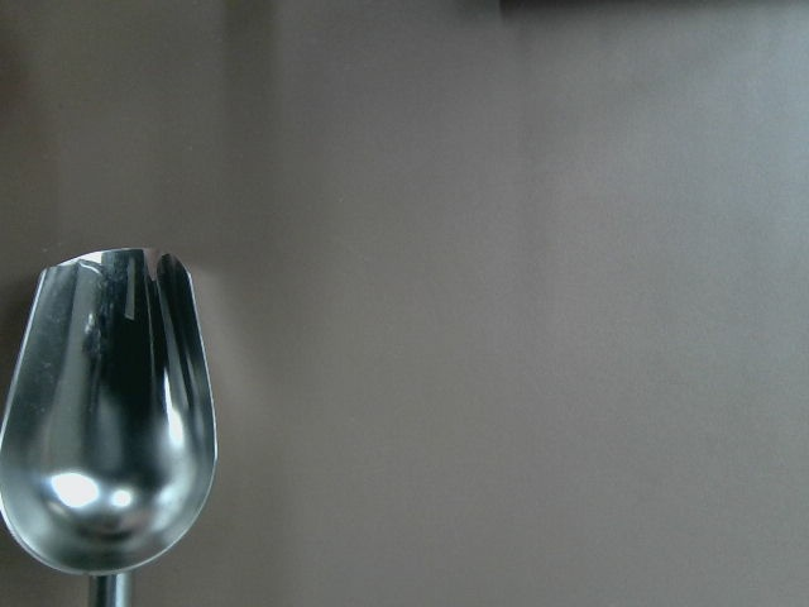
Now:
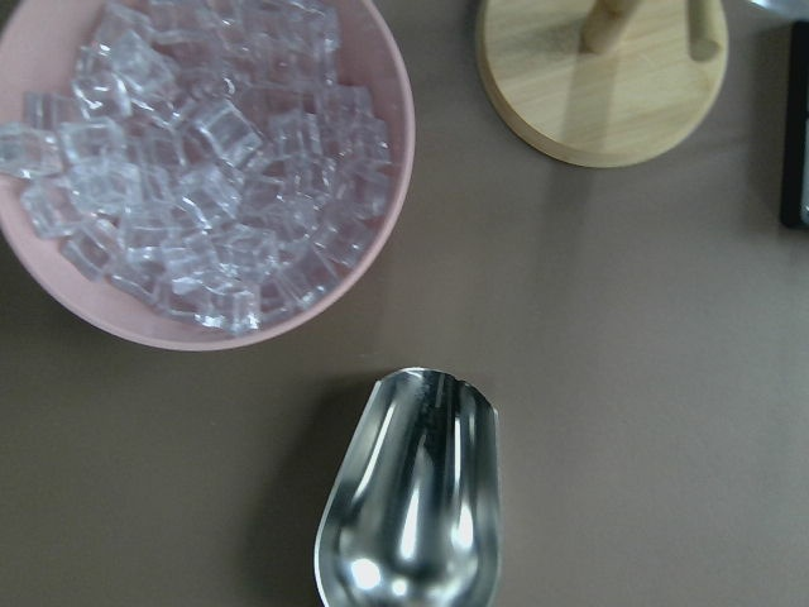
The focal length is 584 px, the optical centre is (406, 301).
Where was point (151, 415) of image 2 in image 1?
out of view
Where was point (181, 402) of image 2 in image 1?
out of view
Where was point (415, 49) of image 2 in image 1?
out of view
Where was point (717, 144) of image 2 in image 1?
out of view
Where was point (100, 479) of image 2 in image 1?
out of view
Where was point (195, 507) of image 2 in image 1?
out of view
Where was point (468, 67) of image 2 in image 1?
out of view
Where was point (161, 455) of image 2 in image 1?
out of view
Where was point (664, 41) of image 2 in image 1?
out of view
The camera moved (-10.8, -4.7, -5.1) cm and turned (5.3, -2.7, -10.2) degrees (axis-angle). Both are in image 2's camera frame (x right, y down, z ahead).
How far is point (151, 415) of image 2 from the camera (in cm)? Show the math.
In image 1: out of view, so can't triangulate
Estimated depth ≈ 35.6 cm
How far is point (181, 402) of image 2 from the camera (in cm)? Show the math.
In image 1: out of view, so can't triangulate
Estimated depth ≈ 35.7 cm
